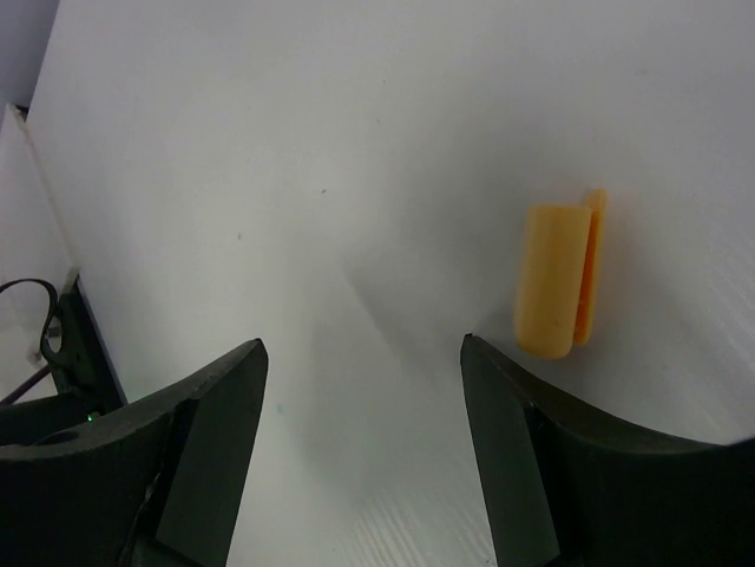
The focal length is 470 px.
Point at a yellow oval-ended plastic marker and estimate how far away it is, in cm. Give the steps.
Position in the image: (555, 310)
Edges: (549, 359), (565, 206)
Size in the image = √((565 − 549)² + (359 − 206)²) = 154 px
Physical size ≈ 3.9 cm
Depth = focal length × physical size / size in the image = 470 × 3.9 / 154 = 11.9 cm
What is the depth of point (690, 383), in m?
0.113
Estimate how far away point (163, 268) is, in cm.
26.7
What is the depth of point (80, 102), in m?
0.326
